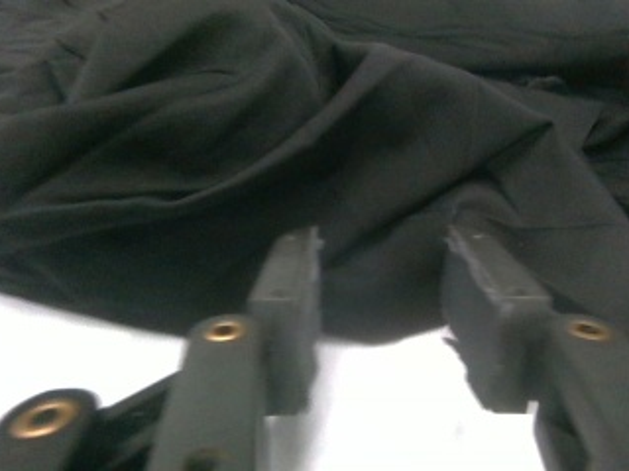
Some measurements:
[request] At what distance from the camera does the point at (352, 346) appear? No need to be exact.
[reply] 101 mm.
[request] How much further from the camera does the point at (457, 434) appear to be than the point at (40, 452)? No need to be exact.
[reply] 56 mm.
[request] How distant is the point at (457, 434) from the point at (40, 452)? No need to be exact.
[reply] 92 mm.
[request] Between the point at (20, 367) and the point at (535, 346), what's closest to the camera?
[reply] The point at (535, 346).
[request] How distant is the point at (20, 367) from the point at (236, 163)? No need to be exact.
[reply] 63 mm.
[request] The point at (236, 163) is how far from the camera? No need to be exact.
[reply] 105 mm.
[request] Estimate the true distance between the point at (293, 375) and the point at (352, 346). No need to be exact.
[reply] 34 mm.
